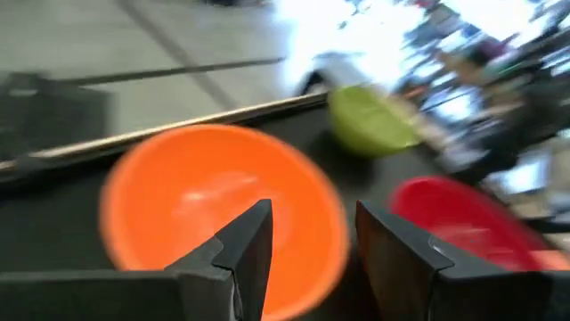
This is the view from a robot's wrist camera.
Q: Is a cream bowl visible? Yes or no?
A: No.
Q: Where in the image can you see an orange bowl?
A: [214, 196]
